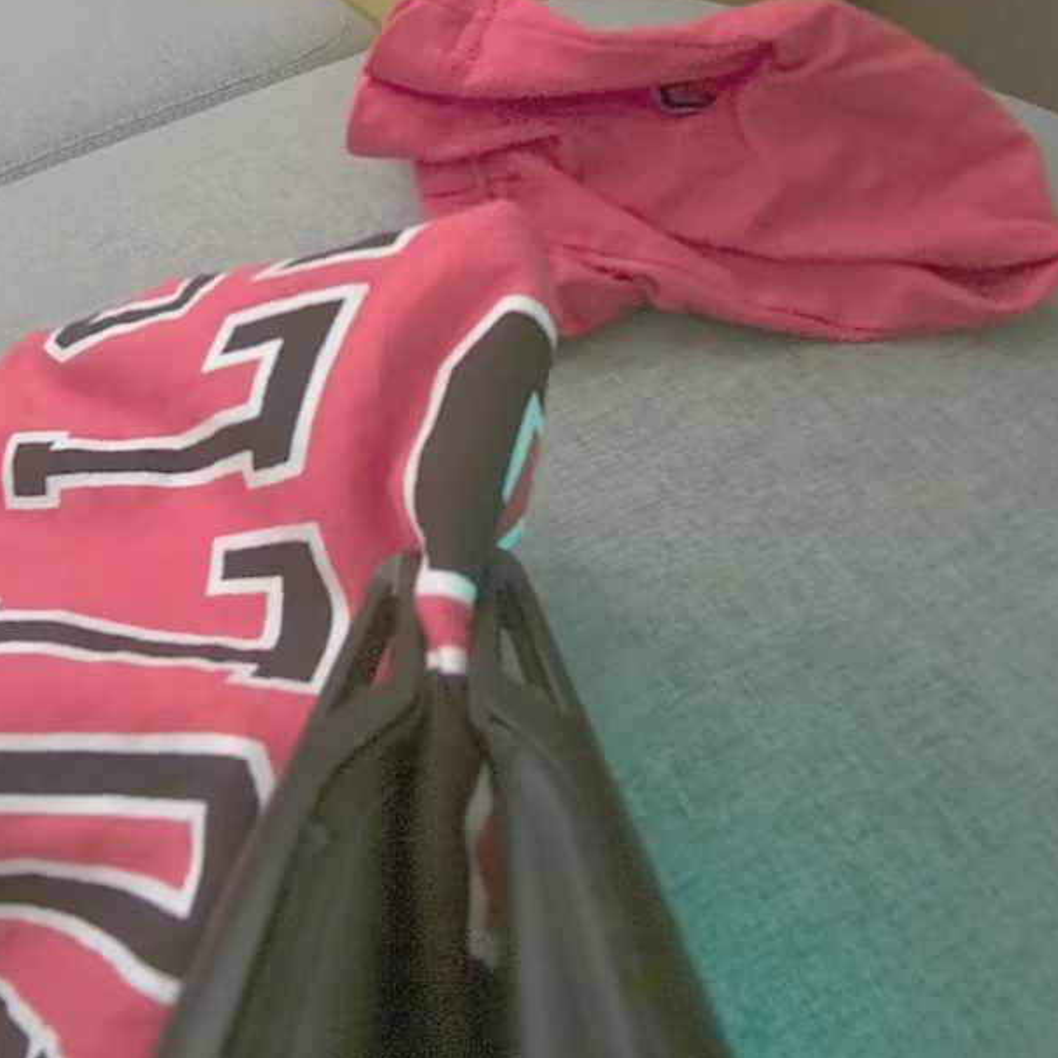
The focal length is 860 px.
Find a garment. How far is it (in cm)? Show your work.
Location: (774, 175)
Endpoints: (349, 141), (1048, 190)
Size in pixels = √((1048 − 349)² + (190 − 141)²) = 701 px
True size ≈ 15.6 cm
Distance = focal length × true size ÷ size in pixels = 860 × 15.6 ÷ 701 = 19.1 cm
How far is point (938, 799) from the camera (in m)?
0.129
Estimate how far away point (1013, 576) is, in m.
0.150
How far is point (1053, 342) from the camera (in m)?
0.186
